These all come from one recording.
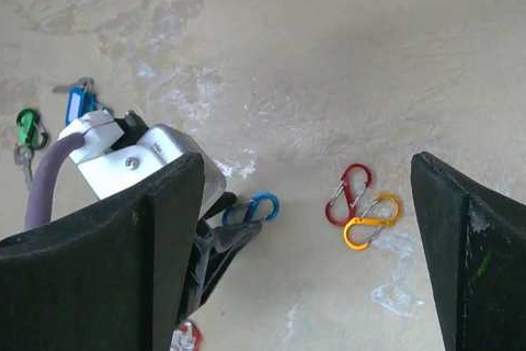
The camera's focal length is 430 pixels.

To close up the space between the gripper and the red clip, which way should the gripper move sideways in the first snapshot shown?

right

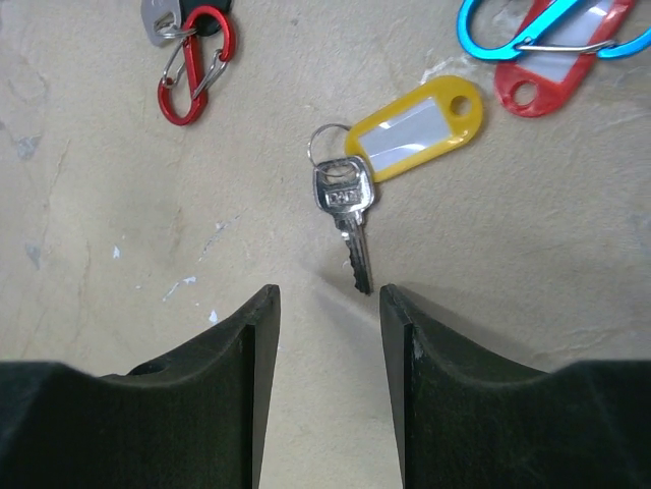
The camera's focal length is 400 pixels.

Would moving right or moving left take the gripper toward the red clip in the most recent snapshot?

left

